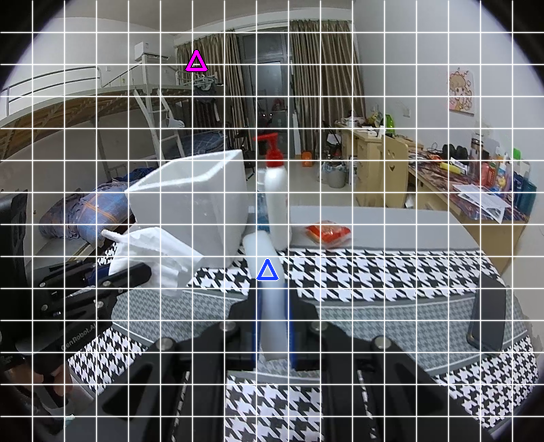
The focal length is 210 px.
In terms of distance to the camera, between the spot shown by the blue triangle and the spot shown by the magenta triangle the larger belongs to the spot shown by the magenta triangle.
